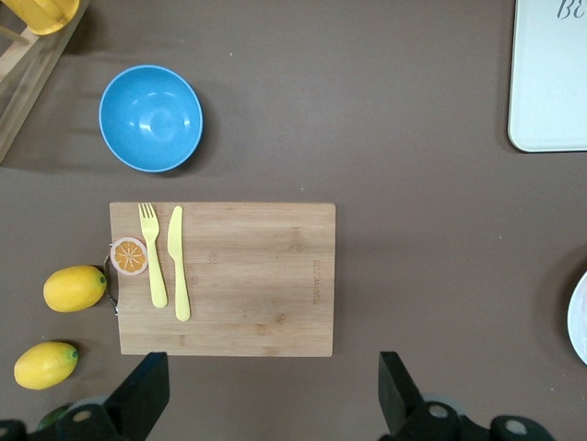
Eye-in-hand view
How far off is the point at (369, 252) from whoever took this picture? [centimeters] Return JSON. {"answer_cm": 54.3}
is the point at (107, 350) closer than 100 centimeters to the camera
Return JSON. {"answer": true}
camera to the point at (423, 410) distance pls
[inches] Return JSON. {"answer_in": 4.1}
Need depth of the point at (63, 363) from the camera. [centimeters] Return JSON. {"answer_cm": 53.5}
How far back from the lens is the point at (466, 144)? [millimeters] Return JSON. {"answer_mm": 518}
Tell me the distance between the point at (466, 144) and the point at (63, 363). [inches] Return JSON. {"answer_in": 26.9}
